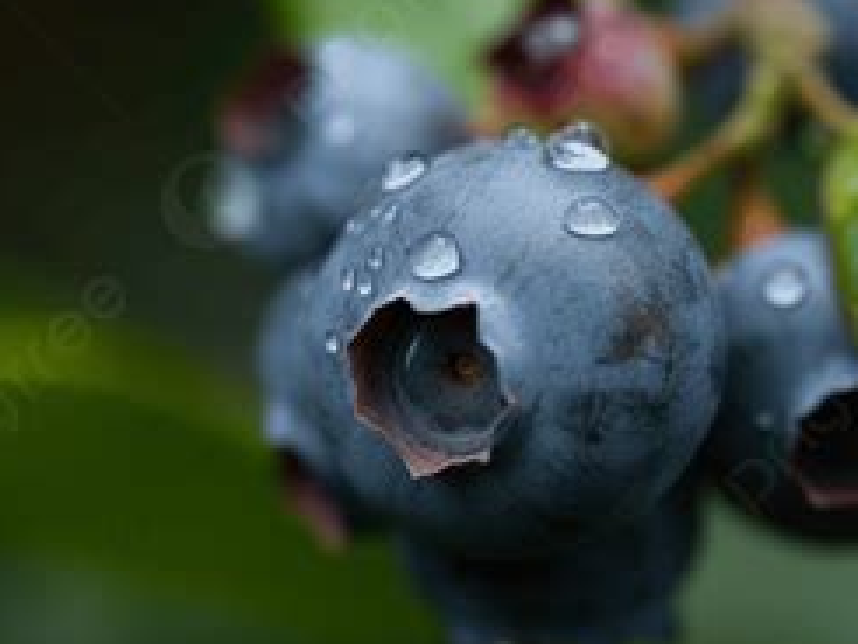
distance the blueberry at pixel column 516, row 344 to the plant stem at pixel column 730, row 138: 22 mm
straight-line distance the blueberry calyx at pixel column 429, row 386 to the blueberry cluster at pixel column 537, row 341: 5 mm
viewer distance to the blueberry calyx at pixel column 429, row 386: 115 mm
